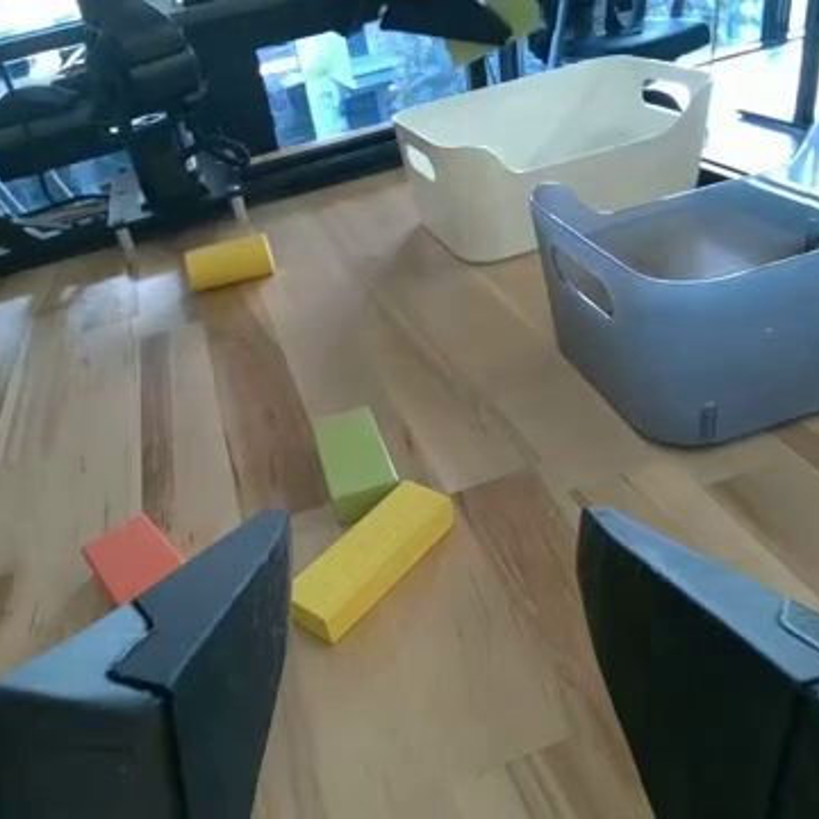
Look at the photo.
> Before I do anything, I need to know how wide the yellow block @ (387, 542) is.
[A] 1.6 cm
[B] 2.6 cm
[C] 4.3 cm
B
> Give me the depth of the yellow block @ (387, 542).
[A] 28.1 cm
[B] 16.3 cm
A
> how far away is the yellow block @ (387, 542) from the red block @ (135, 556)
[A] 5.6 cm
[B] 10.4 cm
B
